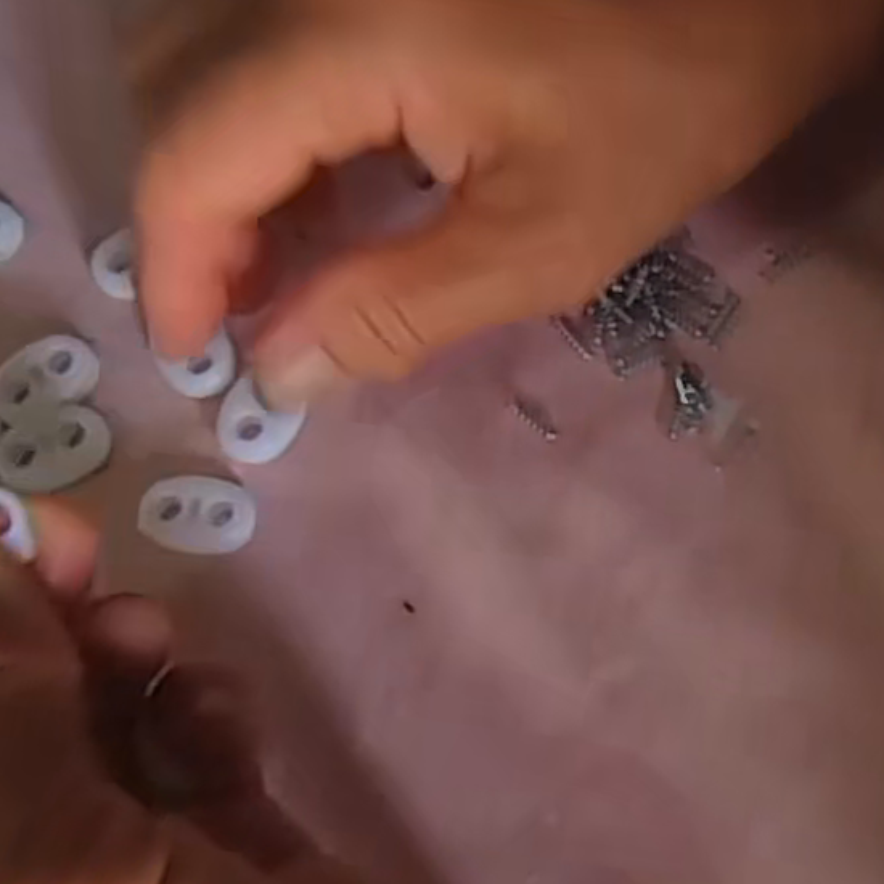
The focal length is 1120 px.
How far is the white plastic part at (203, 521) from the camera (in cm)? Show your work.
Edge pixels: (137, 515), (256, 515)
Actual size ≈ 2.4 cm
Size in the image = 256 - 137 = 119 px
Depth = focal length × actual size / size in the image = 1120 × 2.4 / 119 = 22.6 cm
